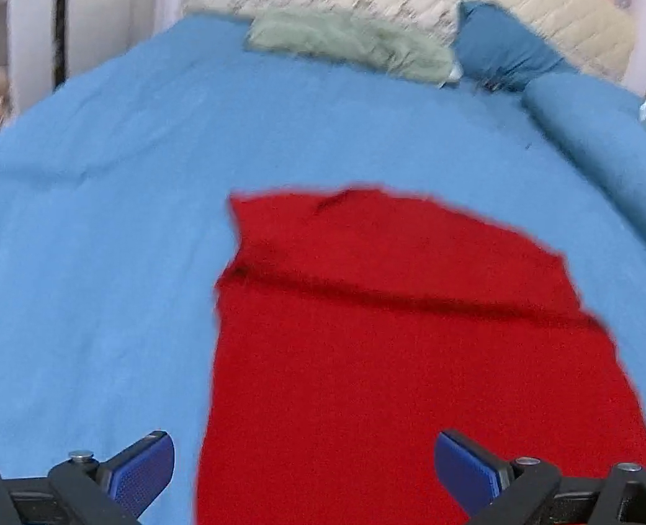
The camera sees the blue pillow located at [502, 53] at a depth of 56.0in.
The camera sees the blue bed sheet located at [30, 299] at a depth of 14.0in.
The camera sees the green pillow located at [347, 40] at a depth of 49.7in.
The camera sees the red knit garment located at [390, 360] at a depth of 15.3in.
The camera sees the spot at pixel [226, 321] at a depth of 15.2in.
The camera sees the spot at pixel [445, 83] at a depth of 52.2in.
